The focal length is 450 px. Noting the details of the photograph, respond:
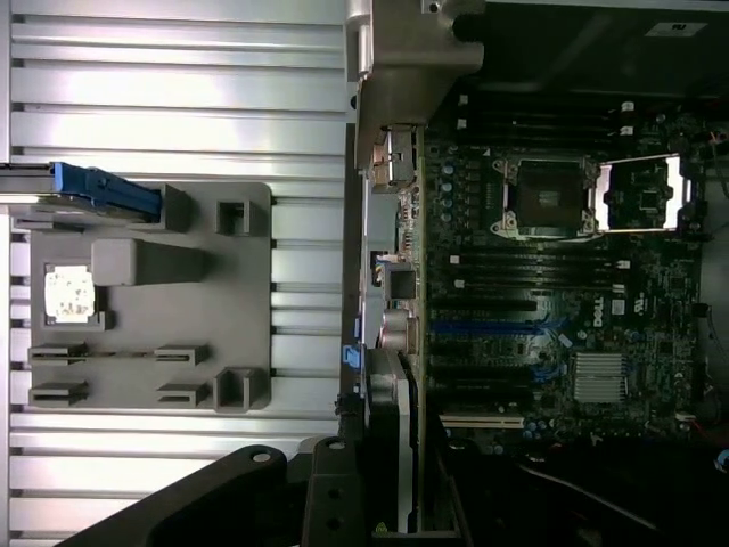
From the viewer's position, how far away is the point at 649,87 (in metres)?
0.378

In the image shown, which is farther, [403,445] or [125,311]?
[125,311]

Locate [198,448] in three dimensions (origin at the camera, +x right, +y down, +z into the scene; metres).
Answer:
(-0.156, 0.160, 0.423)

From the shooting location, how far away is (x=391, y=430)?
0.392 ft

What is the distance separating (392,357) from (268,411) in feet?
1.025

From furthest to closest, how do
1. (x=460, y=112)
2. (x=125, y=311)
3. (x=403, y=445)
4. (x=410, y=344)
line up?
(x=125, y=311) > (x=460, y=112) > (x=410, y=344) > (x=403, y=445)

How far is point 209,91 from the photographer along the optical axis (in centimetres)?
41.1

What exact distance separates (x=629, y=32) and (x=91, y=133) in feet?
1.460

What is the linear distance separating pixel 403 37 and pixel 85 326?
0.405 metres

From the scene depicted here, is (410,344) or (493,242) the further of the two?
(493,242)

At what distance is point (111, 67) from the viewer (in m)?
0.411

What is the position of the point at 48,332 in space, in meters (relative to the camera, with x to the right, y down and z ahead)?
(-0.288, 0.048, 0.406)

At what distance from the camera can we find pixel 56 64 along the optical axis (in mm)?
411

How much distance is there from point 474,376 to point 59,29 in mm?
496

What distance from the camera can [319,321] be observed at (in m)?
0.419

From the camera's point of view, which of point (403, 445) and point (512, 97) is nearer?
point (403, 445)

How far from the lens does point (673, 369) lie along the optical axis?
405mm

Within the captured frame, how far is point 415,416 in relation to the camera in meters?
0.123

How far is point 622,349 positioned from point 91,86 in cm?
54.4

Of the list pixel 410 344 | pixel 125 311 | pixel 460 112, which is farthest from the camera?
pixel 125 311

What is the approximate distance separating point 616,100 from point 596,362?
233 millimetres

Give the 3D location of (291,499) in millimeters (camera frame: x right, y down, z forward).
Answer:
(-16, 48, 97)

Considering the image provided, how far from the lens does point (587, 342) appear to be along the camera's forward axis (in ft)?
1.320
